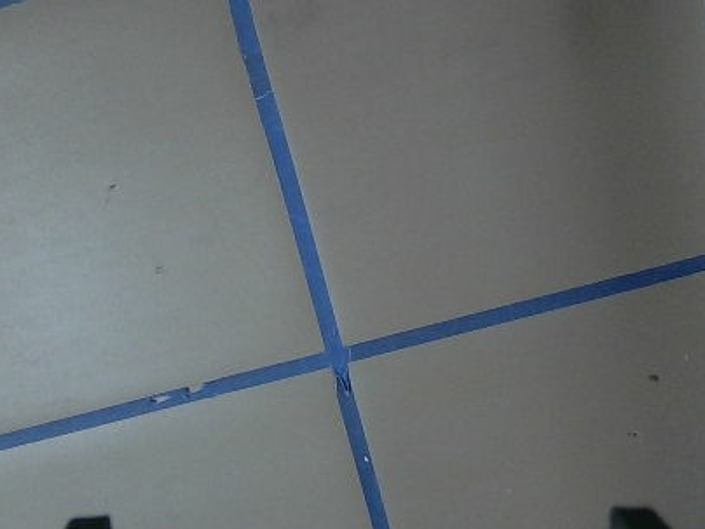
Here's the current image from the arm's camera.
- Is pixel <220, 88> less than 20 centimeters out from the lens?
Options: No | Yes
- No
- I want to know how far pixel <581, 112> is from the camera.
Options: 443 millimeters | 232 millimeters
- 443 millimeters
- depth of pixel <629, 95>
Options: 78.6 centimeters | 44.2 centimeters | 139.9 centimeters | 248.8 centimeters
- 44.2 centimeters
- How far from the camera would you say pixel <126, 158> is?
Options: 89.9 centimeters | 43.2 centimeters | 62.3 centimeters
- 43.2 centimeters
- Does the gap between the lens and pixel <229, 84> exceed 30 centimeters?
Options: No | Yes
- Yes
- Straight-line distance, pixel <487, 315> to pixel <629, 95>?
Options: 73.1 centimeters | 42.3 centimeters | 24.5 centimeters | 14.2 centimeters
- 14.2 centimeters
